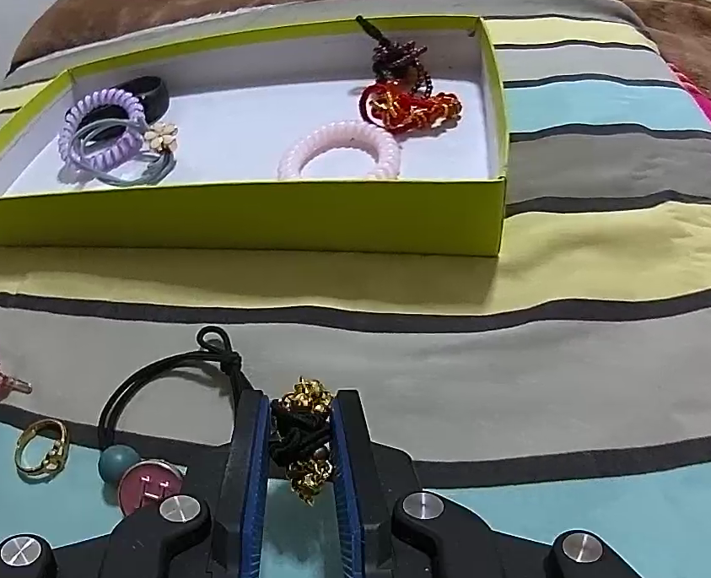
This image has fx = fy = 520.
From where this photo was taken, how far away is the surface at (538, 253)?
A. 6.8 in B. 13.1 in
A.

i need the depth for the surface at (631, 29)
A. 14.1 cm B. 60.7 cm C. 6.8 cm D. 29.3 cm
D.

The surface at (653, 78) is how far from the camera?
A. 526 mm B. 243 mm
B.

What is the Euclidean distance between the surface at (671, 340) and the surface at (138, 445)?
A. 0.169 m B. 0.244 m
A.

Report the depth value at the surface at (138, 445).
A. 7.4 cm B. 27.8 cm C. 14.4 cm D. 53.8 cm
C.

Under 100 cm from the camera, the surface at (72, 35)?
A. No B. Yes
B.

